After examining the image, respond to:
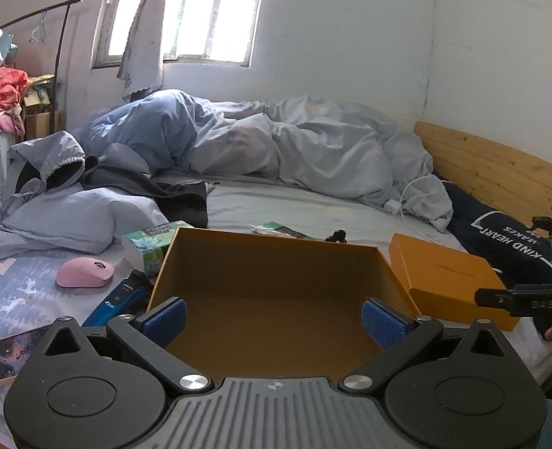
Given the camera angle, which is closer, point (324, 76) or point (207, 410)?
point (207, 410)

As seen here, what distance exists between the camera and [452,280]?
1.385ft

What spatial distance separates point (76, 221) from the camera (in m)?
0.401

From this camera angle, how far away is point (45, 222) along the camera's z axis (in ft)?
1.249

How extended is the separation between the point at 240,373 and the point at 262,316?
0.309 feet

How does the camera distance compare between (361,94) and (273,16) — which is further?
(361,94)

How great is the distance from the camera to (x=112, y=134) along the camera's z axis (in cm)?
78.3

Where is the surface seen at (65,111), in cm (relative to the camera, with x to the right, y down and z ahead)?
(-110.5, -60.7, 104.9)

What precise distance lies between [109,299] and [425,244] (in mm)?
596

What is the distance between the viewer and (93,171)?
1.597ft

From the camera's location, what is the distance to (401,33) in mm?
1146

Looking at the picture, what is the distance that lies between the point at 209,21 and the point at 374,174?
110.8 cm

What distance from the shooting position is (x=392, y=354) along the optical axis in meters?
0.068

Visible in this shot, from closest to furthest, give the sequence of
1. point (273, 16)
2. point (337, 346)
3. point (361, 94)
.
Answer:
point (337, 346)
point (273, 16)
point (361, 94)

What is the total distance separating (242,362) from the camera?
0.910ft

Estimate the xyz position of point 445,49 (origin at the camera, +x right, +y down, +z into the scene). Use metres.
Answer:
(0.922, -0.971, 1.079)

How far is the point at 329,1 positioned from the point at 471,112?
89.0cm

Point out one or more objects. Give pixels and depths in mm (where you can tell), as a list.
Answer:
- green carton (147, 247): 368 mm
- phone (8, 353)
- bed (288, 208): 732 mm
- pink mouse (84, 273): 320 mm
- open orange box (277, 274): 355 mm
- orange lid (449, 279): 426 mm
